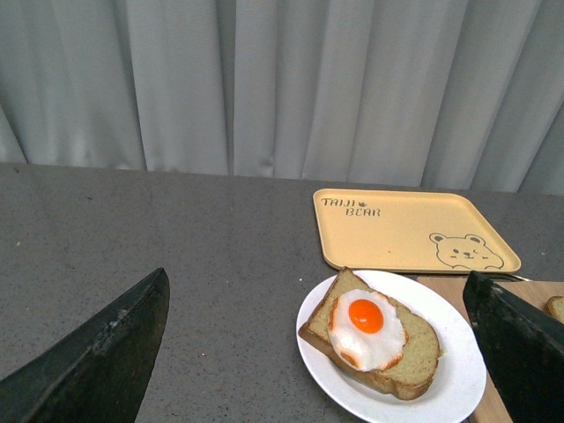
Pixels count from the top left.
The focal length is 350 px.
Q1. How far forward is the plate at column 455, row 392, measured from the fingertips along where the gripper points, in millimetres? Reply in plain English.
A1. 134 millimeters ahead.

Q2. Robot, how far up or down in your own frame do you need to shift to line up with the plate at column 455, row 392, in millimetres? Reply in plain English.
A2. Go 254 millimeters down.

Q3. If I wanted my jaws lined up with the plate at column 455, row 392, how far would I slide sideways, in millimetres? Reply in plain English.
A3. Maybe 164 millimeters to the right.

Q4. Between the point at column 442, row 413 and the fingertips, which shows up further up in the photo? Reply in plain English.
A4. In the photo, the fingertips appear further up.

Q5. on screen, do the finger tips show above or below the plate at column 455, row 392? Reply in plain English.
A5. In the 2D image, the finger tips are above the plate at column 455, row 392.

